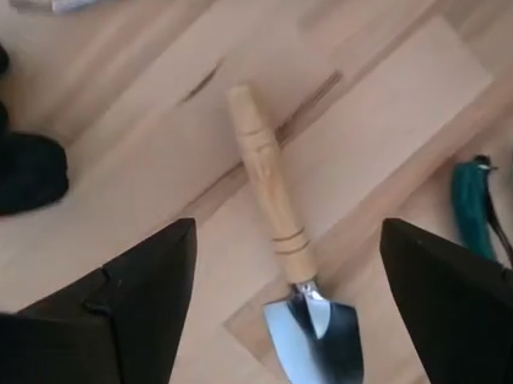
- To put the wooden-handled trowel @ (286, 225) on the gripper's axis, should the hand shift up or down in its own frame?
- Down
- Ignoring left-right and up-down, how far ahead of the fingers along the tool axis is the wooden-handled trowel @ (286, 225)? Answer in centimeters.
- Approximately 6.0cm
